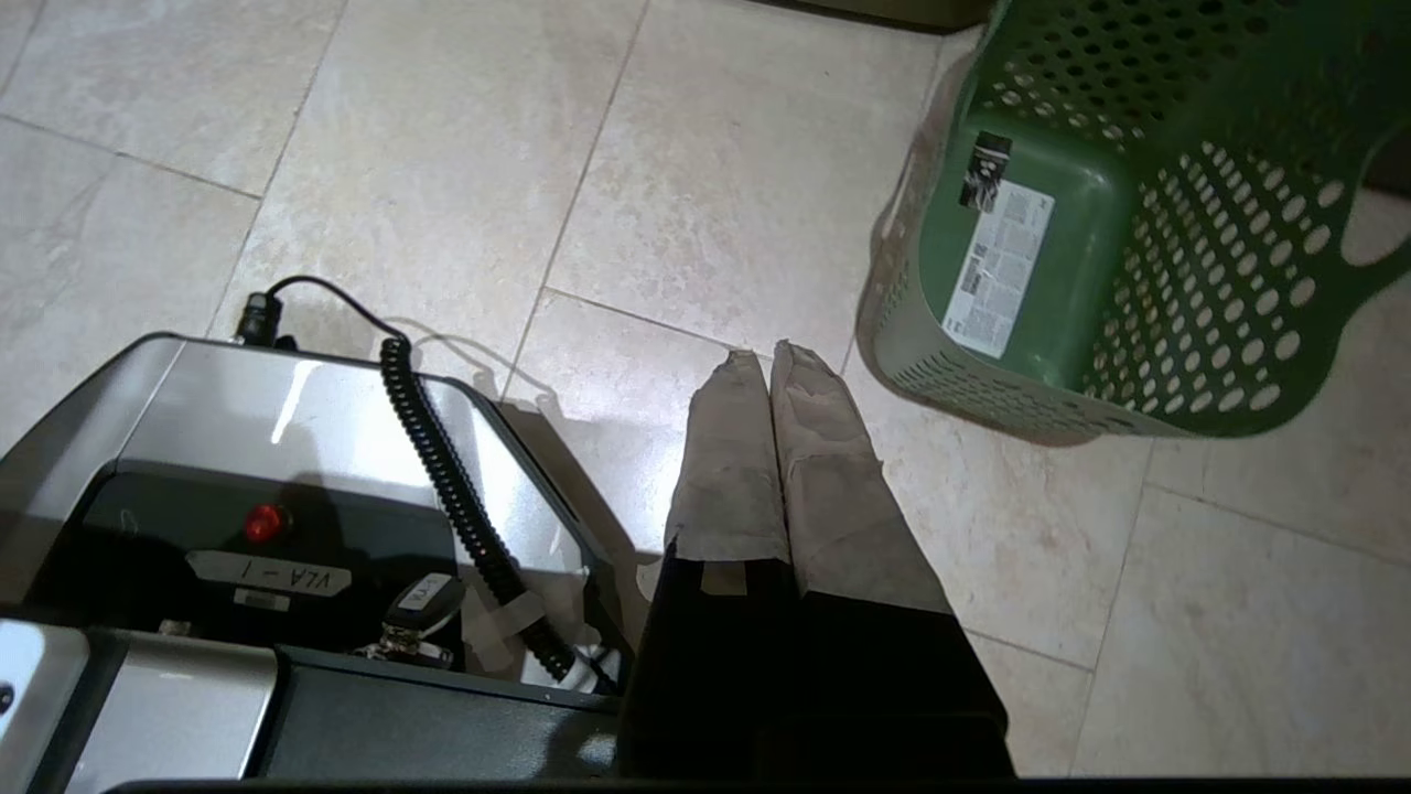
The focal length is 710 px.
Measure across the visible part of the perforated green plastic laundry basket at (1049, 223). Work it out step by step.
Physical size ≈ 40.2 cm
Edges: (878, 223), (1348, 223)
Apparent size = 1348 - 878 = 470 px
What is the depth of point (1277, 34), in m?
0.566
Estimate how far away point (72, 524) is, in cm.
50.2
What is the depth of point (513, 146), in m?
0.806
